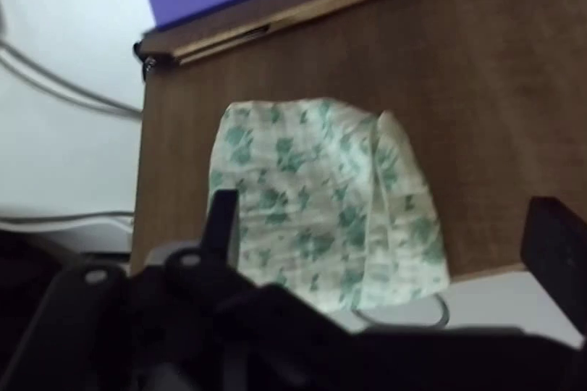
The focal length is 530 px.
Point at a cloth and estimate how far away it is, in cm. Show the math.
Position in the image: (319, 200)
Edge pixels: (312, 99), (336, 312)
Apparent size = sqrt((336 - 312)**2 + (312 - 99)**2) = 214 px
Physical size ~ 13.7 cm
Depth = focal length * physical size / apparent size = 530 * 13.7 / 214 = 33.9 cm
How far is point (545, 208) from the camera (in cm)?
14.9
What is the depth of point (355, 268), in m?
0.30
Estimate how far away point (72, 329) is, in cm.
9.1
